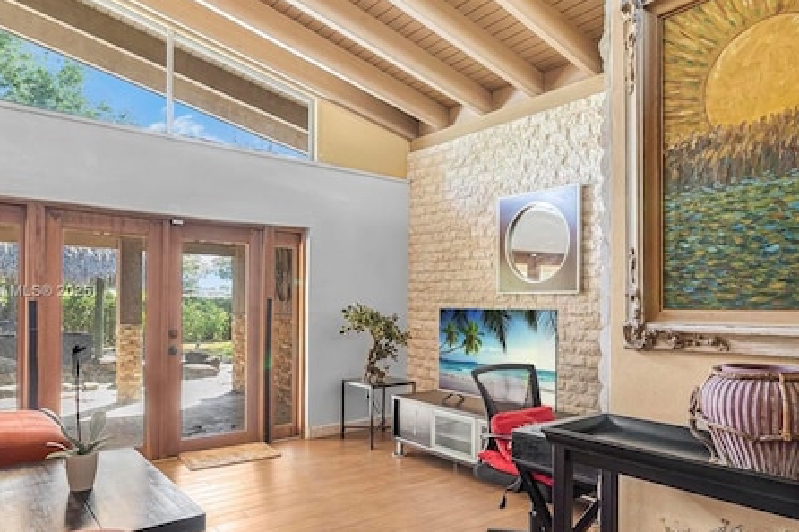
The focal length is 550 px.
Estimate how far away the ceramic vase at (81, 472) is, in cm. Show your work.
Opposite edges: (81, 454), (81, 492)
True size ≈ 16.6 cm
Size in pixels = 492 - 454 = 38 px
Distance = focal length × true size / size in pixels = 550 × 16.6 / 38 = 240.3 cm
